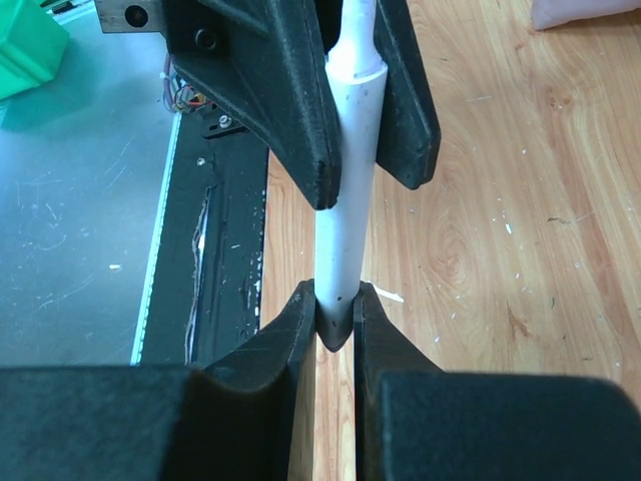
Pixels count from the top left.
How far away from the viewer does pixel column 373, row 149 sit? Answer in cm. Roughly 8.6 centimeters
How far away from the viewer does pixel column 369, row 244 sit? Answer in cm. Roughly 35.8 centimeters
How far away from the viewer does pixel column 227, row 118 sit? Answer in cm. Roughly 47.3 centimeters
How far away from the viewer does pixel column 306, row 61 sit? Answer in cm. Roughly 7.8 centimeters
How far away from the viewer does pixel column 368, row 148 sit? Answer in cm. Roughly 8.4 centimeters
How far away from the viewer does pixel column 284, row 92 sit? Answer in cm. Roughly 8.6 centimeters
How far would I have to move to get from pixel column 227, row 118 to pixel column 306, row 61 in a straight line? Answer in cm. Roughly 41.8 centimeters
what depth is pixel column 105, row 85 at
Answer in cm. Roughly 62.3 centimeters
